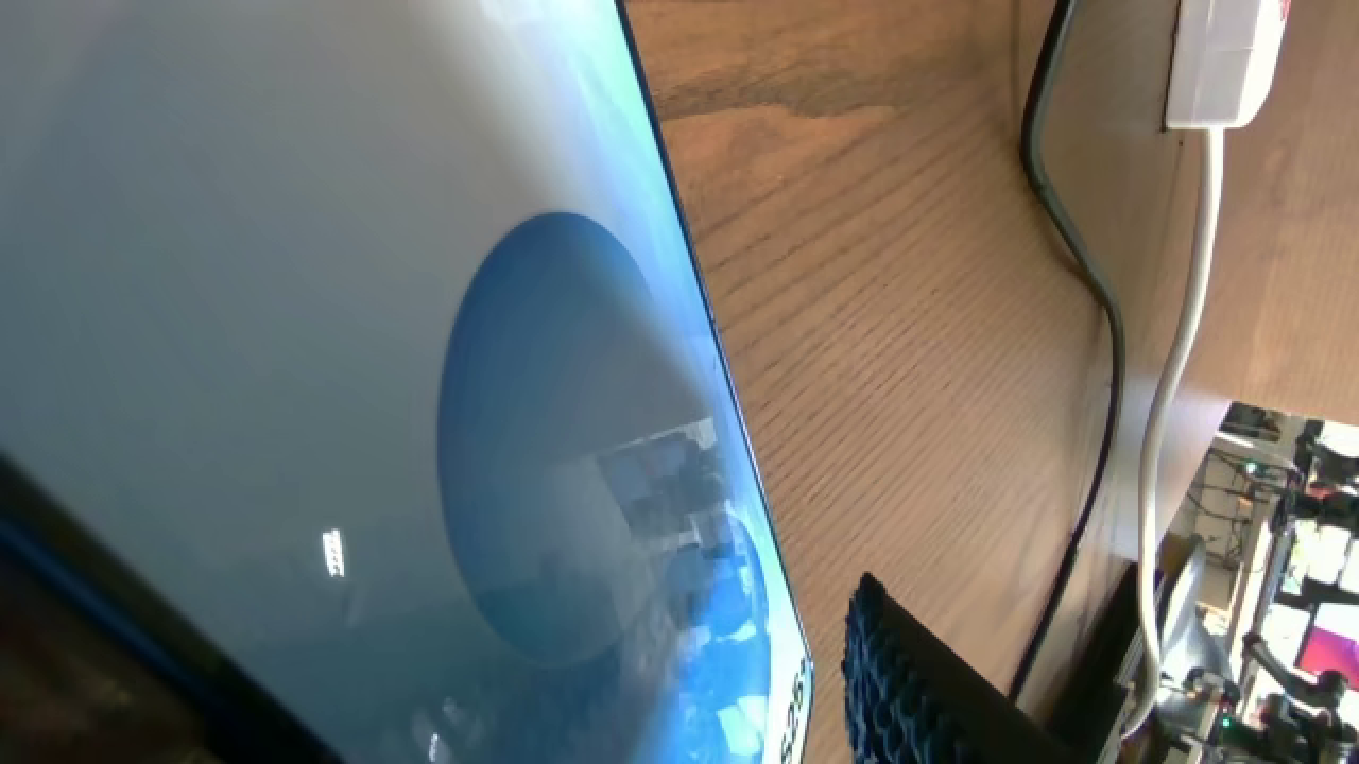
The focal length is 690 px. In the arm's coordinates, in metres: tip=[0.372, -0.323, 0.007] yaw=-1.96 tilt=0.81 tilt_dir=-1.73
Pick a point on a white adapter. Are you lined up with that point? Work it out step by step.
White adapter: pixel (1228, 35)
Going straight down, the gripper lands at: (643, 605)
Gap right in the picture ≈ 0.274 m
Gap up in the picture ≈ 0.112 m
Picture right, in the arm's axes = (cos(yaw), sin(yaw)) = (cos(-1.96), sin(-1.96)) = (-0.379, -0.925)
Picture up, in the arm's axes = (-sin(yaw), cos(yaw)) = (0.925, -0.379)
Move = gap right × picture right + gap up × picture up = 0.274 × (-0.379, -0.925) + 0.112 × (0.925, -0.379) = (0.000, -0.296) m
New position = tip + move = (0.372, -0.323) + (0.000, -0.296) = (0.372, -0.619) m
Length of the move = √(0.000² + (-0.296)²) = 0.296 m
Lined up (within 0.02 m)? 0.296 ≥ 0.02, so no
